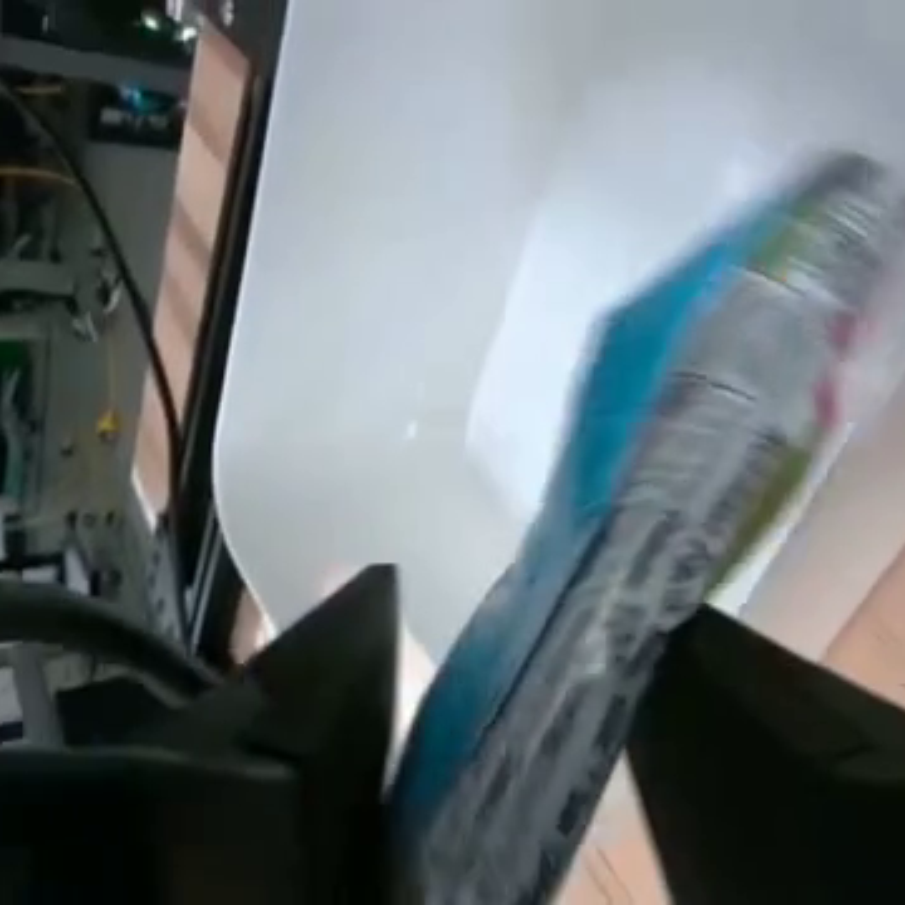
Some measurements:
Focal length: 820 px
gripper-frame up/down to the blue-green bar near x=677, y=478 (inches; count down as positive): -1.1
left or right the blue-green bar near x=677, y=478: right
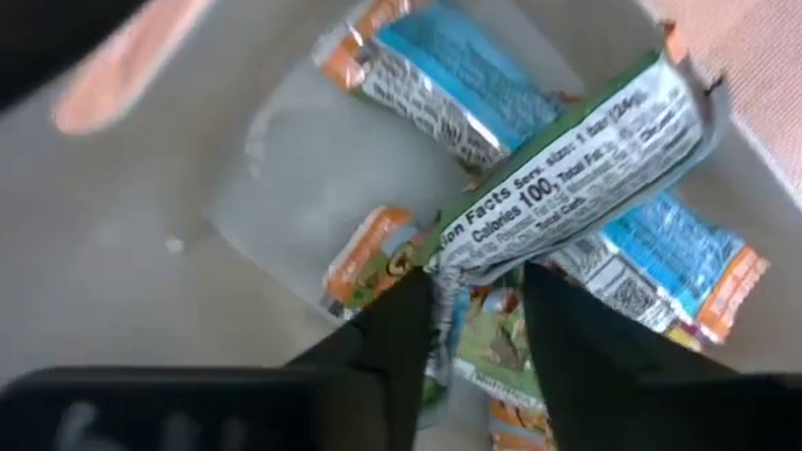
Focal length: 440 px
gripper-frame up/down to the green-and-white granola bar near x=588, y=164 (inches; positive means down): -1.3
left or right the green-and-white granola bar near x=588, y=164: right
